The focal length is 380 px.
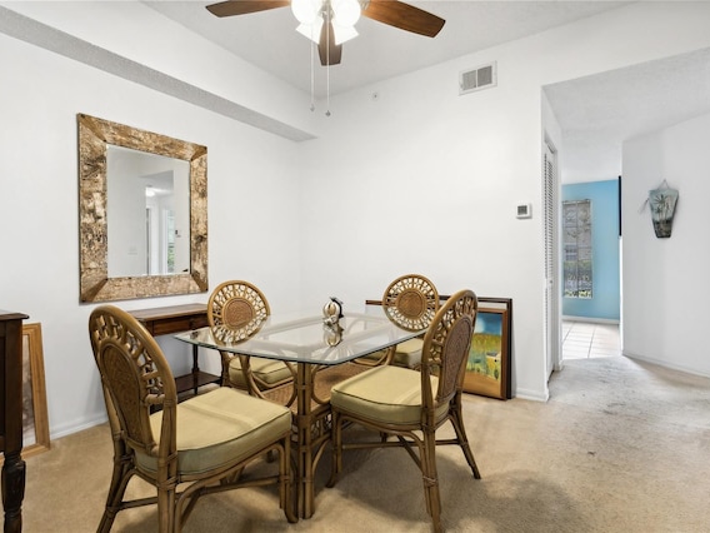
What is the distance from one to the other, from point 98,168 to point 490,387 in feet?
11.0

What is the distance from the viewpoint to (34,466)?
86.2 inches

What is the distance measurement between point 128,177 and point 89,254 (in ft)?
2.11

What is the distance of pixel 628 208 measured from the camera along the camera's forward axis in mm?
4311

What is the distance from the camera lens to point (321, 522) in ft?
5.47

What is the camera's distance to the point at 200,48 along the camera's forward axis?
3090mm

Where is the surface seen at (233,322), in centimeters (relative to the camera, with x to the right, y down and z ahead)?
(-80, 37, 256)

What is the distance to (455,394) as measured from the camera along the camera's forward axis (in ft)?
6.16

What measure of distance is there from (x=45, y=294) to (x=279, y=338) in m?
1.69

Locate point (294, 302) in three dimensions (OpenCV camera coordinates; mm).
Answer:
(-683, 405, 4381)

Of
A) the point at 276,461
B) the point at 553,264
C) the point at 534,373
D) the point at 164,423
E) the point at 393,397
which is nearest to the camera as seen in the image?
the point at 164,423

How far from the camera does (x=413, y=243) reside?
366cm

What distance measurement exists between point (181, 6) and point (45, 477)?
119 inches

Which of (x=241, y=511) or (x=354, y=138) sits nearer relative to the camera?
(x=241, y=511)

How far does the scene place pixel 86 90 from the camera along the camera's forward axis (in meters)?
2.68

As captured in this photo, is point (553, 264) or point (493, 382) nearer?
point (493, 382)

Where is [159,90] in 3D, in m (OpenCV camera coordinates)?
(-1.54, -1.39, 3.09)

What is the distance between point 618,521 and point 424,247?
2396 mm

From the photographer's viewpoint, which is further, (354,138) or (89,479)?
(354,138)

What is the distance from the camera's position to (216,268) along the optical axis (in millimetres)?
3564

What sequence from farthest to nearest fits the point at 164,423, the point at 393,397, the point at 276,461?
the point at 276,461 > the point at 393,397 > the point at 164,423

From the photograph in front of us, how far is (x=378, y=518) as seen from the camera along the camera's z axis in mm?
1689

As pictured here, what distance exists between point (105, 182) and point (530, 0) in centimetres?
321
